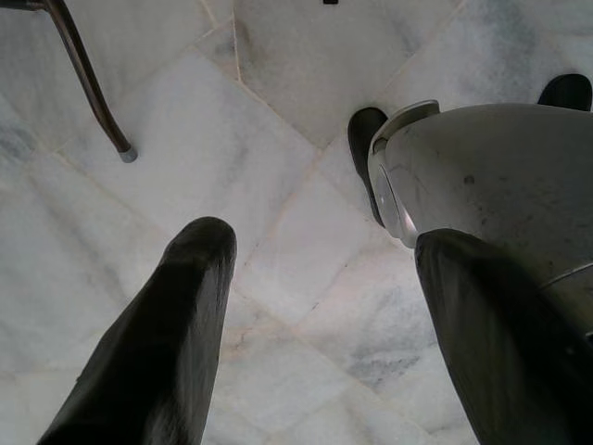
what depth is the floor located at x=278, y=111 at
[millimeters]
about 585mm
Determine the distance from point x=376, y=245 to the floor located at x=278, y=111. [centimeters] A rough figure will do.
about 27cm
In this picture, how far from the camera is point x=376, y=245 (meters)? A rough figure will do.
about 0.63m
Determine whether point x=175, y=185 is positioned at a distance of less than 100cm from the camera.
yes
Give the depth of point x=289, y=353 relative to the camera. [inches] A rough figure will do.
about 28in
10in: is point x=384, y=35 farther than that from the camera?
yes
